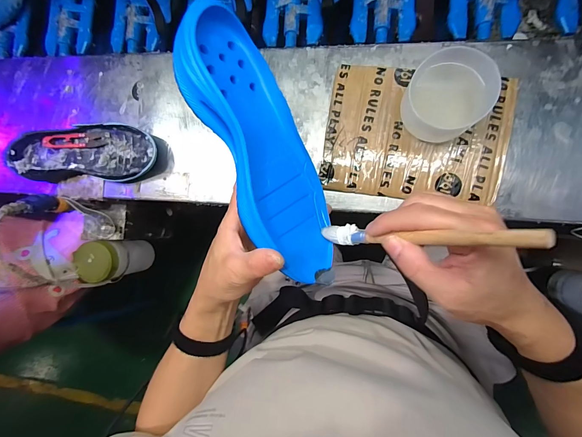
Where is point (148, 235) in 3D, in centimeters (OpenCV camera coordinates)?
(-29.7, 3.4, 63.0)

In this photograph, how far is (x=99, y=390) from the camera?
1.55 metres

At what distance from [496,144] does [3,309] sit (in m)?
0.95

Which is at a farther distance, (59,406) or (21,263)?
(59,406)

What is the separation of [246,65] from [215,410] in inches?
12.39

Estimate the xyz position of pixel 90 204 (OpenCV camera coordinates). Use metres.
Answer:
(-0.353, -0.025, 0.530)

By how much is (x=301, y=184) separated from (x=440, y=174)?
0.21 m

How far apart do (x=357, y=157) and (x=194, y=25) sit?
0.26 m

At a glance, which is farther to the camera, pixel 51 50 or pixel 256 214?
pixel 51 50

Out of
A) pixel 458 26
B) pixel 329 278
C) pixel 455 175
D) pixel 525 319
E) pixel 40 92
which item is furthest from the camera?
pixel 40 92

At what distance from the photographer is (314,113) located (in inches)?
17.51

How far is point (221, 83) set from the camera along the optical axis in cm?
27.1

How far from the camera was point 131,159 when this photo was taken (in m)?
0.48

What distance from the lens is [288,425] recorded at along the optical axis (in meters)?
0.23

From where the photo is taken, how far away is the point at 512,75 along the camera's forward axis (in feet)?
1.34

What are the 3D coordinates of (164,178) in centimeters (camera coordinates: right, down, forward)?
(-20.3, -6.5, 48.4)

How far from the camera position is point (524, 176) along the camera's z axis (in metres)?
0.41

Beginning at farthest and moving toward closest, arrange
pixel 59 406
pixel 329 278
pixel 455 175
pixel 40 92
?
pixel 59 406
pixel 40 92
pixel 455 175
pixel 329 278

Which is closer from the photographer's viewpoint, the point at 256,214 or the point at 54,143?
the point at 256,214

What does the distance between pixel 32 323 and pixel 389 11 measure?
3.153 feet

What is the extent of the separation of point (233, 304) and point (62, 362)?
5.297ft

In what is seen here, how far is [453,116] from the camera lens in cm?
38.3

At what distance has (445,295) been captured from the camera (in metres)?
0.22
